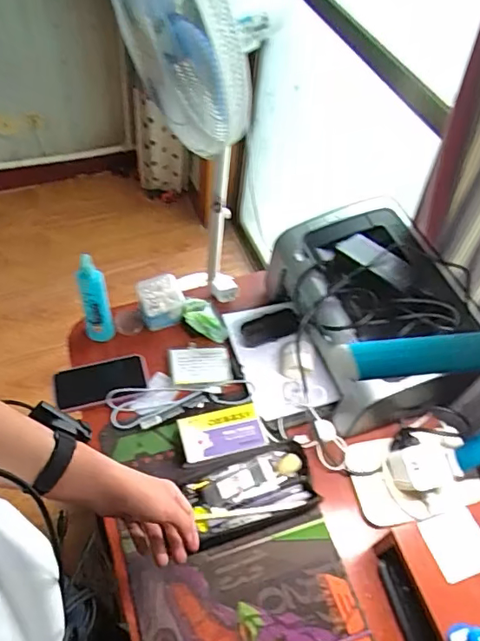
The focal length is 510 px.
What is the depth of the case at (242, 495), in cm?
77.2
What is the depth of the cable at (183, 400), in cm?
85.7
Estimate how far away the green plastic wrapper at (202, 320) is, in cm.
91.6
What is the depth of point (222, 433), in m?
0.805
